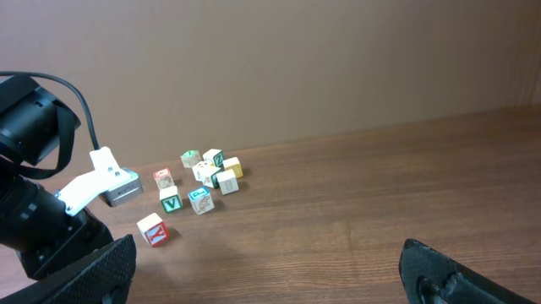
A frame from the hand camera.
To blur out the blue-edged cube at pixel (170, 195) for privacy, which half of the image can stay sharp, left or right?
Right.
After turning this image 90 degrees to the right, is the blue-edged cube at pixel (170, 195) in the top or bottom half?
Top.
